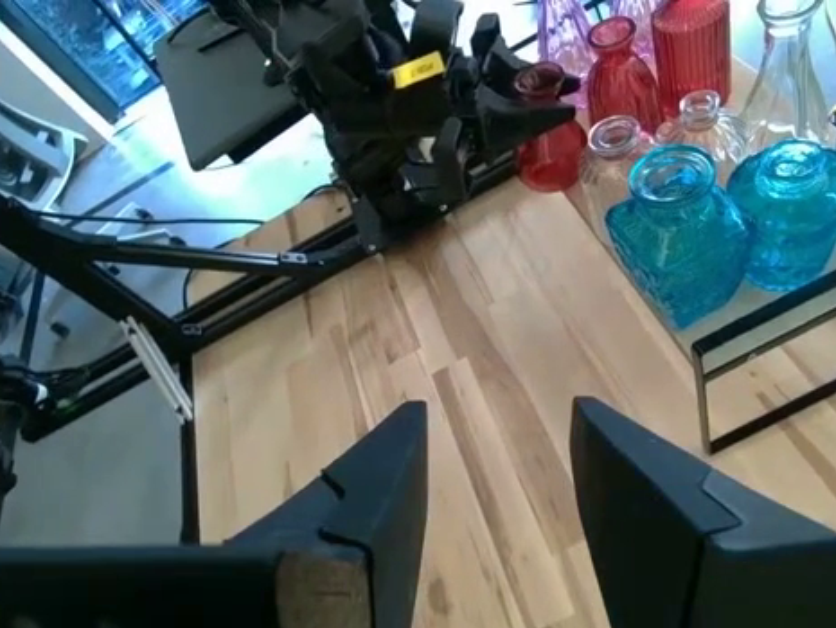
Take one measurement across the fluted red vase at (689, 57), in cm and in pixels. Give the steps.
Physical span ≈ 5.7 cm
Edges: (657, 58), (729, 56)
Apparent span = √((729 - 657)² + (58 - 56)²) = 72 px
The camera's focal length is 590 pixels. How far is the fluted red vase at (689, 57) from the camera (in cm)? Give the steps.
Distance from the camera = focal length · physical span / apparent span = 590 · 5.7 / 72 = 46.7 cm
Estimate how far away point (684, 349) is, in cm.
40.8
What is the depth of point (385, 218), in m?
0.776
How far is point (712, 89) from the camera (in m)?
0.483
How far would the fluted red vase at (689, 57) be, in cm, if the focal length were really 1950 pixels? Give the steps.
Distance from the camera = focal length · physical span / apparent span = 1950 · 5.7 / 72 = 154.4 cm
